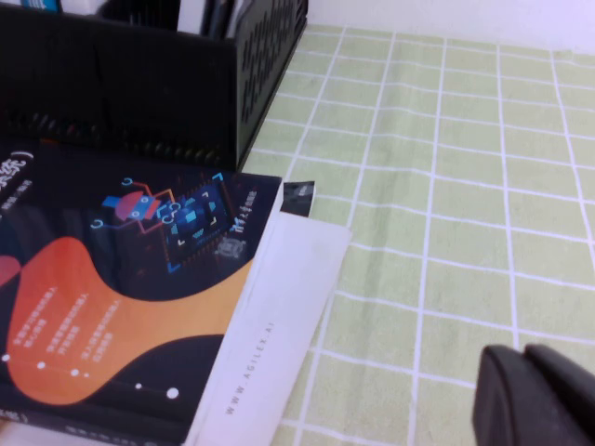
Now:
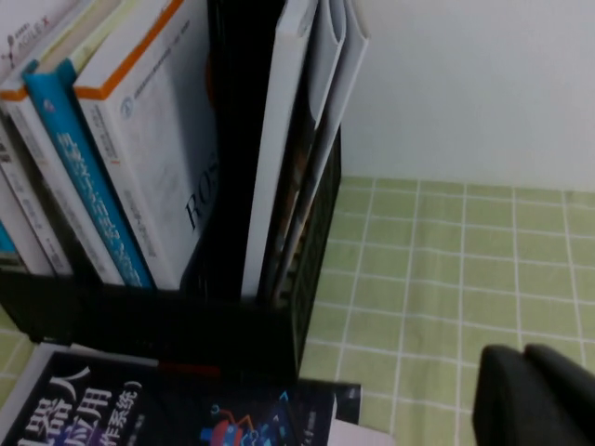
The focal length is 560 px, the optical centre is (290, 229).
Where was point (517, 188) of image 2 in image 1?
[501, 45]
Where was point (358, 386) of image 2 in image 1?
[311, 183]
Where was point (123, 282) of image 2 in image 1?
[20, 3]
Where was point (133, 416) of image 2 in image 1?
[16, 181]
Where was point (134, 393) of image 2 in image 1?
[22, 162]
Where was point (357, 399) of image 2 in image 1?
[308, 196]
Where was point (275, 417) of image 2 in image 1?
[205, 194]
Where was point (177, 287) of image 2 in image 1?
[91, 12]
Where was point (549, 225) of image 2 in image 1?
[537, 75]
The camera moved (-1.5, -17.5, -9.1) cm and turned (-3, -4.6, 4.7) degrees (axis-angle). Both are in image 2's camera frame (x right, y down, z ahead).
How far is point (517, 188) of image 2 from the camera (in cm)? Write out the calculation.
Same point in image 1: (501, 45)
Lens distortion: small
With the camera's turn undone = (501, 45) rotated by (3, 4.6, -4.7) degrees = (541, -15)
Disparity in y = -15 − 188 = -203 px
Pixels from centre = -15 − 229 = -244 px
Depth = (focal length × move down − pixels from centre × move ahead) ÷ disparity = (560 × (-17.5) − (-244) × (-9.1)) ÷ (-203) = (-9800 − 2220.4) ÷ (-203) = -12020.4 ÷ (-203) = 59.2 cm
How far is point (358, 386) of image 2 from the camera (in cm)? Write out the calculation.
Same point in image 1: (311, 183)
Lens distortion: small
With the camera's turn undone = (311, 183) rotated by (3, 4.6, -4.7) degrees = (351, 150)
Disparity in y = 150 − 386 = -236 px
Pixels from centre = 150 − 229 = -79 px
Depth = (focal length × move down − pixels from centre × move ahead) ÷ disparity = (560 × (-17.5) − (-79) × (-9.1)) ÷ (-236) = (-9800 − 718.9) ÷ (-236) = -10518.9 ÷ (-236) = 44.6 cm
